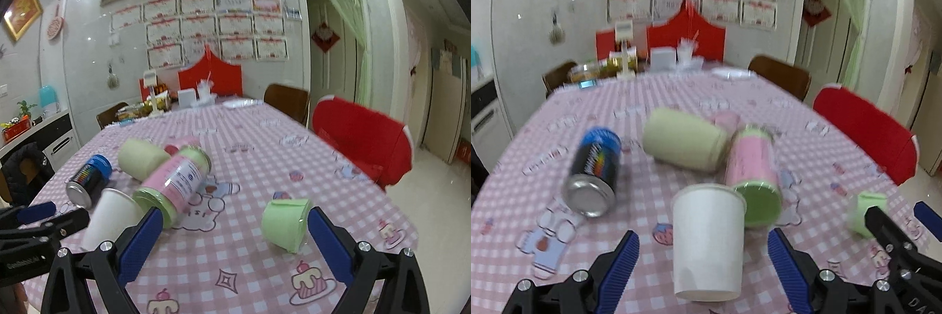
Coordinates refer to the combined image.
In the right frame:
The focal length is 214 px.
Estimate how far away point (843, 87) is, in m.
0.608
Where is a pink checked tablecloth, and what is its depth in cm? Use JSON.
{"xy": [528, 257], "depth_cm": 17.6}
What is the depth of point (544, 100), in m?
1.050
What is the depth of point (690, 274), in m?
0.144
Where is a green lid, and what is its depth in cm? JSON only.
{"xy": [761, 205], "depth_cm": 21.2}
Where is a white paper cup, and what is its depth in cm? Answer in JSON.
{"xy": [708, 243], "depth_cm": 15.8}
